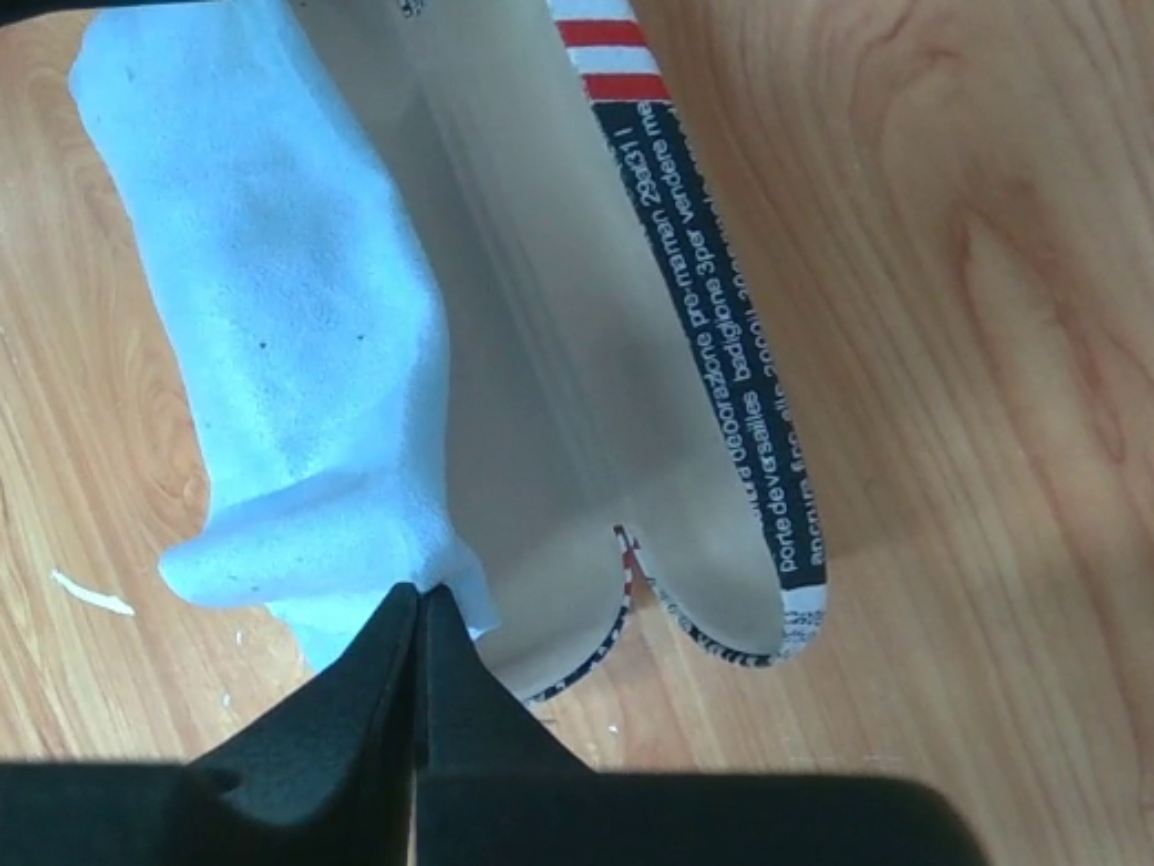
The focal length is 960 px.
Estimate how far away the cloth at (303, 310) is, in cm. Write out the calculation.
True size: about 4.8 cm
Opposite edges: (168, 335), (436, 286)
Size in the image = sqrt((436 - 168)^2 + (335 - 286)^2) = 272 px
Distance = focal length * true size / size in the image = 960 * 4.8 / 272 = 16.9 cm
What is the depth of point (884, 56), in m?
0.160
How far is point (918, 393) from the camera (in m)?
0.170
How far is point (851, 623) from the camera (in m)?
0.184
